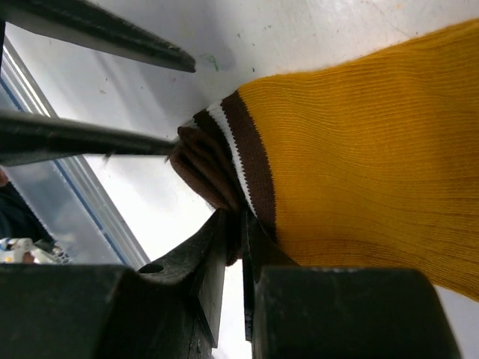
The side-to-side move that centers the gripper on the sock is 3.9 centimeters to the right.
